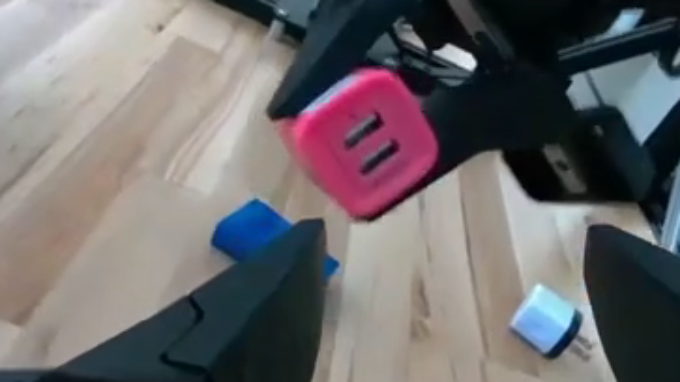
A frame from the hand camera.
<question>So how far away from us is pixel [589, 132] in this picture in millimetres?</question>
<answer>207 mm.</answer>
<question>So how far away from us is pixel [87, 150] in this picture in millimetres?</question>
<answer>351 mm.</answer>
<question>So how far away from us is pixel [439, 294] in this picture in millimetres?</question>
<answer>380 mm.</answer>
<question>So how far away from us is pixel [96, 285] in this picture in millimetres?</question>
<answer>289 mm.</answer>
<question>So how far away from us is pixel [251, 34] in this picture in millimetres?</question>
<answer>539 mm.</answer>
<question>So how far away from us is pixel [259, 8] in this picture in millimetres?</question>
<answer>557 mm.</answer>
